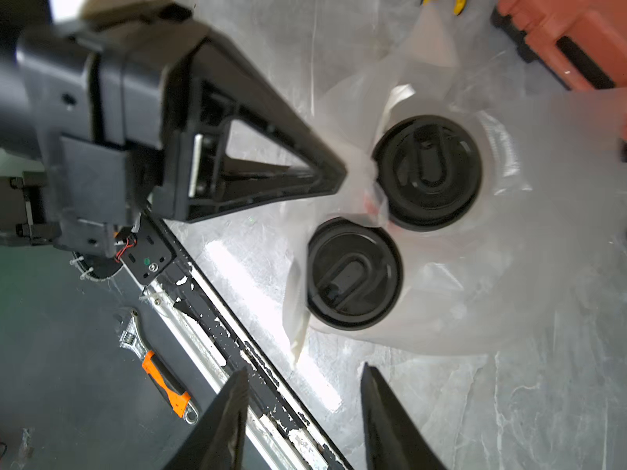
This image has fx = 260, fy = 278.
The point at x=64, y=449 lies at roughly 41 cm from the camera.
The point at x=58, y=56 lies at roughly 7 cm from the camera.
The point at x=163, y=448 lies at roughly 40 cm from the camera.
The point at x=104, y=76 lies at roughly 7 cm from the camera.
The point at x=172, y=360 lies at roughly 40 cm from the camera.
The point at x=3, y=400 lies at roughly 41 cm from the camera.
